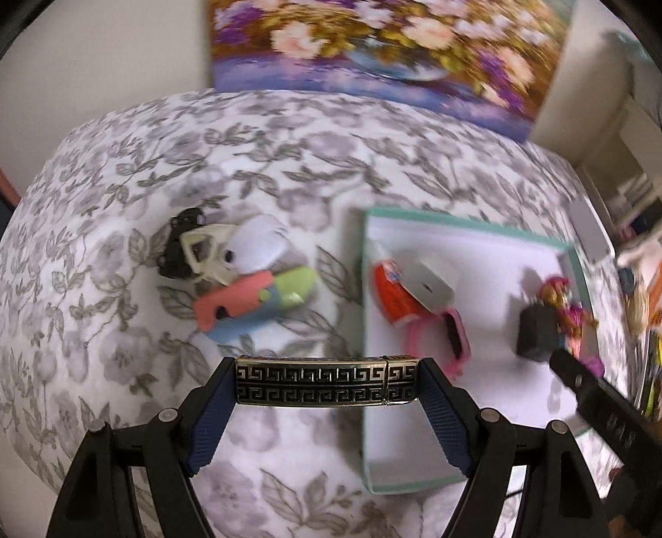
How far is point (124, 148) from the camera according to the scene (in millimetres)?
314

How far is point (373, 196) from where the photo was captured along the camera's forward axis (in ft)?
0.91

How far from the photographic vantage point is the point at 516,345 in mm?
210

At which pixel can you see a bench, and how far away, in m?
[109, 348], 0.184 m

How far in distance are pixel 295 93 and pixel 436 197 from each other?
0.950 ft

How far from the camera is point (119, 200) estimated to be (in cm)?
26.3

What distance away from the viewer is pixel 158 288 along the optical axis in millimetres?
216

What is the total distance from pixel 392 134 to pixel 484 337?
283 millimetres

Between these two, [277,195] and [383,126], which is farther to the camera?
[383,126]

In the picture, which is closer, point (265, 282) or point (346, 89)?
point (265, 282)

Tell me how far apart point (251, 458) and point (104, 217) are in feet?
1.09

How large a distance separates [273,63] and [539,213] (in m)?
0.47

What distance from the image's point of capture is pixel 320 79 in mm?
364

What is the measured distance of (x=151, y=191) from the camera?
0.882 ft

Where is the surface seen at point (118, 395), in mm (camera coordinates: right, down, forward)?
(-195, 111, 166)

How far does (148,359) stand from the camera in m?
0.19

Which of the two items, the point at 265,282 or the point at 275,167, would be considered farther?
the point at 275,167

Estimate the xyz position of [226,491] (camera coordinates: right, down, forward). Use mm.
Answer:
(-82, 172, 144)
